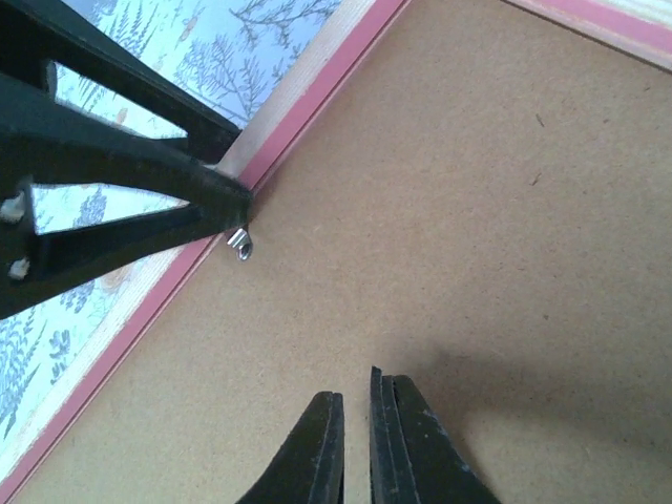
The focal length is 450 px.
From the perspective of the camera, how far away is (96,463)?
184mm

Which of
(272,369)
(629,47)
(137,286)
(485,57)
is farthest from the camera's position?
(137,286)

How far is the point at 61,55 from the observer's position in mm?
132

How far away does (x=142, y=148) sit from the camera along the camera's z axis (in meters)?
0.12

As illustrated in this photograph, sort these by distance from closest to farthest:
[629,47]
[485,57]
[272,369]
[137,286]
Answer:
[629,47] < [485,57] < [272,369] < [137,286]

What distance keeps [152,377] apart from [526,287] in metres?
0.14

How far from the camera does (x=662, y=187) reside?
84 mm

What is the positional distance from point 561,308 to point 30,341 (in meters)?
0.31

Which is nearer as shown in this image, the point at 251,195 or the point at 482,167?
the point at 482,167

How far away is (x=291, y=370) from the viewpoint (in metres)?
0.13

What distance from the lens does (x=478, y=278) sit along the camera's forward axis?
0.10 meters

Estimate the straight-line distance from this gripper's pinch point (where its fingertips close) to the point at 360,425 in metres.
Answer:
0.02

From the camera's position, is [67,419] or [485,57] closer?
[485,57]

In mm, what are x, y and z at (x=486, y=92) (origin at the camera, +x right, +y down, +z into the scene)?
(38, -40, 112)

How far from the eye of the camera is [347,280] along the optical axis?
12.6 cm

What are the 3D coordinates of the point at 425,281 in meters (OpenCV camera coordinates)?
(0.022, 0.007, 0.110)

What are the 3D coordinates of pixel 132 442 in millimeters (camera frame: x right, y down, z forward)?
(-77, 72, 172)

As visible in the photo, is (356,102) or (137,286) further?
(137,286)

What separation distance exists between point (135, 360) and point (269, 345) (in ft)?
0.25

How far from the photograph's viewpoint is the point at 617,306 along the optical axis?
0.08m

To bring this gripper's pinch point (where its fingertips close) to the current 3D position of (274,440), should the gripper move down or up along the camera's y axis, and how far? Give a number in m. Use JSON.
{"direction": "down", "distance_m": 0.019}

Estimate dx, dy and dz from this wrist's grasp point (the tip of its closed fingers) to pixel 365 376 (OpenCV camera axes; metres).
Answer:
(0.003, -0.003, 0.019)

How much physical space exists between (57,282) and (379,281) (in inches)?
3.56

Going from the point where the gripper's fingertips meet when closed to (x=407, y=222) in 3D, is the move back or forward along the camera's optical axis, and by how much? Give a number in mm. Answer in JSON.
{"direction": "forward", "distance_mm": 22}

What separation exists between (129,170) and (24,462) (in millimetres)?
181

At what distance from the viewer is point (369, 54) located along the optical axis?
142mm

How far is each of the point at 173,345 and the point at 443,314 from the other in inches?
4.33
